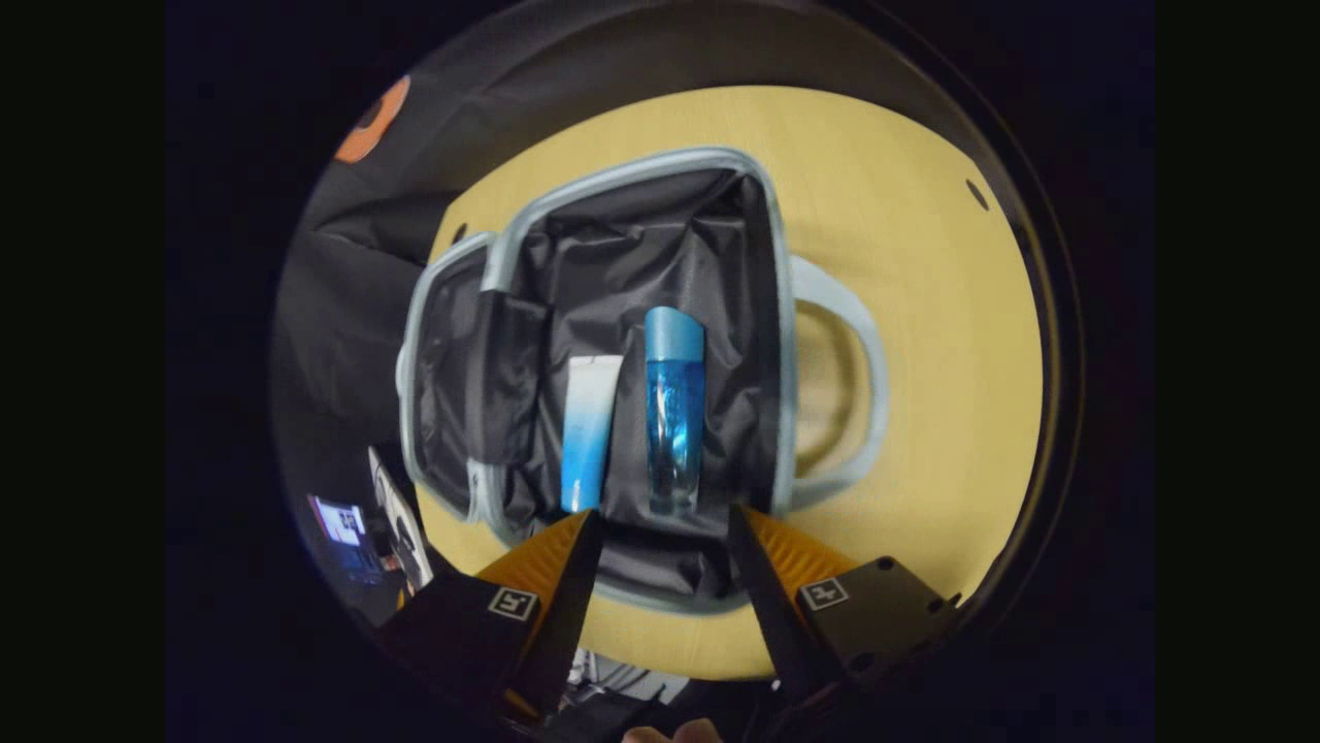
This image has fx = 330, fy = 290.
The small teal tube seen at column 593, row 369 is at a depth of 247 mm.
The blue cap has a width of 37 mm.
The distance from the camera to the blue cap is 200 mm.
